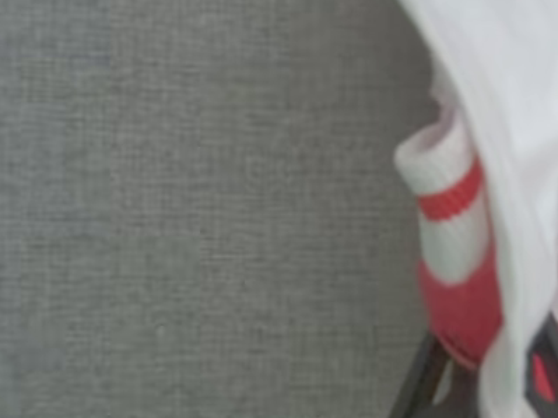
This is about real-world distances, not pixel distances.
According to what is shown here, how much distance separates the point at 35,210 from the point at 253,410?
0.213ft

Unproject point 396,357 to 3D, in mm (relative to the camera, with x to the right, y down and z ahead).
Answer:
(27, 36, 162)

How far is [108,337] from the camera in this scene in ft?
0.54

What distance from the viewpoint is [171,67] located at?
17.3cm

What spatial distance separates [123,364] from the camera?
6.40 inches

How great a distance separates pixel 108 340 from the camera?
0.536 feet

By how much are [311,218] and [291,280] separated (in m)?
0.01

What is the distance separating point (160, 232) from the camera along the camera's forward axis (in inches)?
6.56

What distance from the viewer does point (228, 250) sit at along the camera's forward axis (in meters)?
0.17

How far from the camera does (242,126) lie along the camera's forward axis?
0.559 feet

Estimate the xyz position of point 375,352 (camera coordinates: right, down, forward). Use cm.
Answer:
(2.2, 3.4, 16.2)

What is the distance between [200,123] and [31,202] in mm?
40

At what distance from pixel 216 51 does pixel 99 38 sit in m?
0.03

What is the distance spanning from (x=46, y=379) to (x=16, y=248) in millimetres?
29

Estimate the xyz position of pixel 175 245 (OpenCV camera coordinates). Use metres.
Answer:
(-0.023, 0.008, 0.166)

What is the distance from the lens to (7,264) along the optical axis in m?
0.17

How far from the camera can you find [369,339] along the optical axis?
0.533 feet
